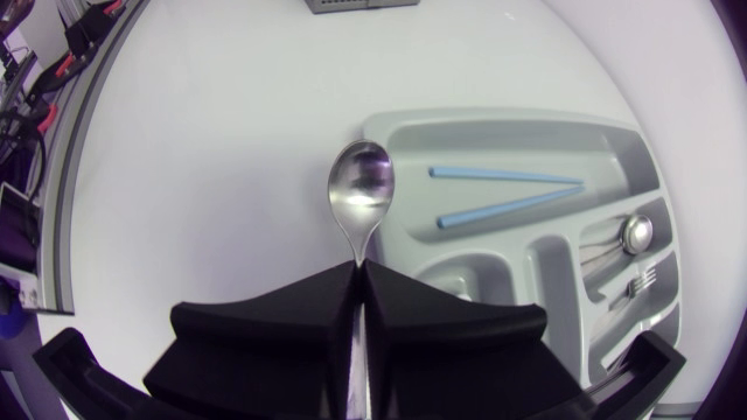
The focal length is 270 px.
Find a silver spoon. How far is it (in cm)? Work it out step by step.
Pixel: (360, 188)
Endpoints: (328, 187), (384, 214)
Apparent size = √((384 − 328)² + (214 − 187)²) = 62 px
Actual size ≈ 2.5 cm
Depth = focal length × actual size ÷ apparent size = 270 × 2.5 ÷ 62 = 10.9 cm
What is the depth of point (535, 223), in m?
0.13
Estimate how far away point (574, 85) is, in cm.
27.2
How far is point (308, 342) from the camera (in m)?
0.04
